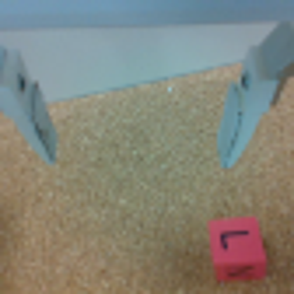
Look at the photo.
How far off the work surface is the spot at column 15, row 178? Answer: It's 0.0 centimetres up.
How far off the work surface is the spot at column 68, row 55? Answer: Its height is 2.6 centimetres.
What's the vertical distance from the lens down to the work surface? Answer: The camera is at 28.5 centimetres.
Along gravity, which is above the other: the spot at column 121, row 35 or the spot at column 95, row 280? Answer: The spot at column 121, row 35 is higher.
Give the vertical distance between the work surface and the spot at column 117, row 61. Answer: Its height is 1.8 centimetres.
